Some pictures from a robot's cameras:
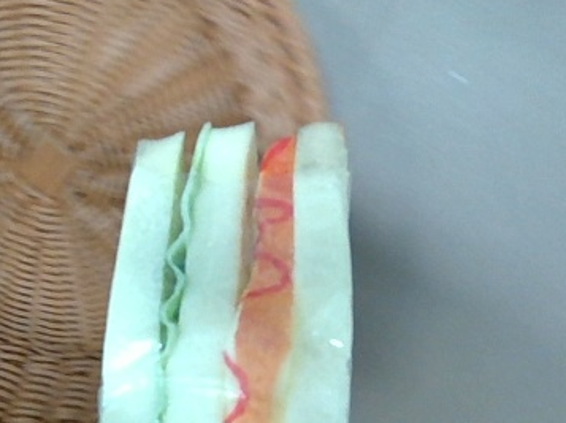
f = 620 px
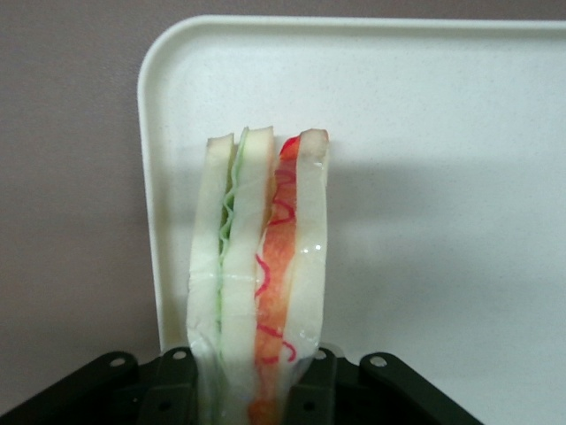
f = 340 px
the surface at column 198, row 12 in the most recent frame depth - 15.7 cm
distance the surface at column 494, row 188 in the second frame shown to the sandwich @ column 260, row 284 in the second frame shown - 13.8 cm
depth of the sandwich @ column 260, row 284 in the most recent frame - 11.1 cm
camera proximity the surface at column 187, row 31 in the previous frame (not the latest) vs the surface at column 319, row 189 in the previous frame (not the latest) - the surface at column 319, row 189 in the previous frame (not the latest)
